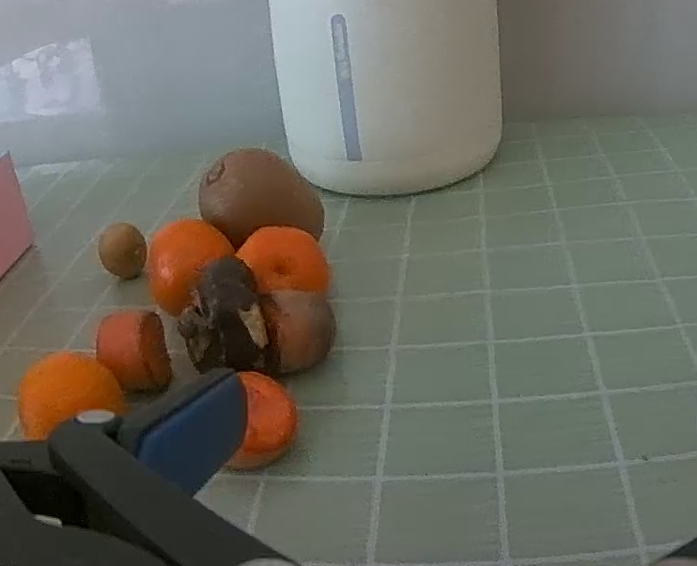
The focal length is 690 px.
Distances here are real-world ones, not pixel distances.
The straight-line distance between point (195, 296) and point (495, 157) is 9 inches.
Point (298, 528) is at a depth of 8 inches.
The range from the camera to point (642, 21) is 16 inches.
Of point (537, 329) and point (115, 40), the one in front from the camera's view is point (537, 329).
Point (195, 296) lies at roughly 9 inches from the camera.
